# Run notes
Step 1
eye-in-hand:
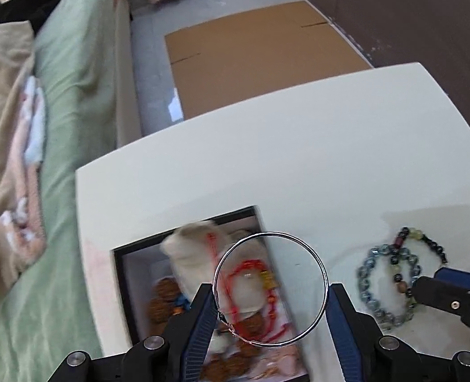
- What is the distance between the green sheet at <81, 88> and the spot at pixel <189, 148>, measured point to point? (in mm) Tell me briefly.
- approx 301 mm
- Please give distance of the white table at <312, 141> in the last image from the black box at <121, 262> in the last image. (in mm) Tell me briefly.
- Straight line: 198 mm.
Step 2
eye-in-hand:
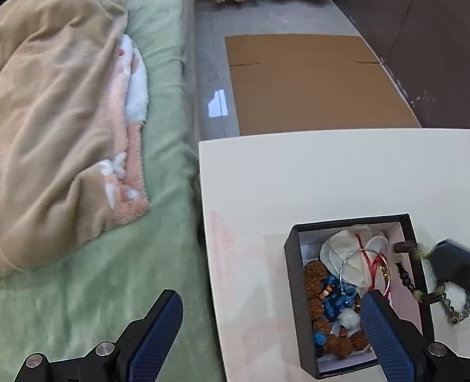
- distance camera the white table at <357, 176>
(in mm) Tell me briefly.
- The white table at <357, 176> sits about 288 mm away.
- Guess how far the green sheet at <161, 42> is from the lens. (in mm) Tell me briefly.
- Looks like 442 mm.
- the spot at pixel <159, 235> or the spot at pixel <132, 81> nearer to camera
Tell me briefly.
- The closer one is the spot at pixel <159, 235>.
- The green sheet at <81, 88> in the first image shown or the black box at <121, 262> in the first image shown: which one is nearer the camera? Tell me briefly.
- I'd say the black box.
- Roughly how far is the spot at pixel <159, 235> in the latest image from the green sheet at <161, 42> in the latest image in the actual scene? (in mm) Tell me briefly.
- It comes to 366 mm.
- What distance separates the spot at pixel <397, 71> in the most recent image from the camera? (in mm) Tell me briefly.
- It's roughly 967 mm from the lens.
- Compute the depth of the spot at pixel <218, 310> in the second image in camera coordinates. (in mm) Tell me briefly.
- 230 mm, roughly.
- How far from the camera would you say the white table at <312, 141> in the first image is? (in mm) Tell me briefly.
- Its depth is about 254 mm.
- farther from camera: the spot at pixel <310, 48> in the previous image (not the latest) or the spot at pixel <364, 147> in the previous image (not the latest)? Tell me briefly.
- The spot at pixel <310, 48> in the previous image (not the latest).
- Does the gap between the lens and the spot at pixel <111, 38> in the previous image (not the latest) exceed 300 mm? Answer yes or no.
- yes
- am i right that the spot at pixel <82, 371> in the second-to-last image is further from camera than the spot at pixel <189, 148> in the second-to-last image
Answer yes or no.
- no
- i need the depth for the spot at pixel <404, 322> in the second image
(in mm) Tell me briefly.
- Depth: 77 mm.
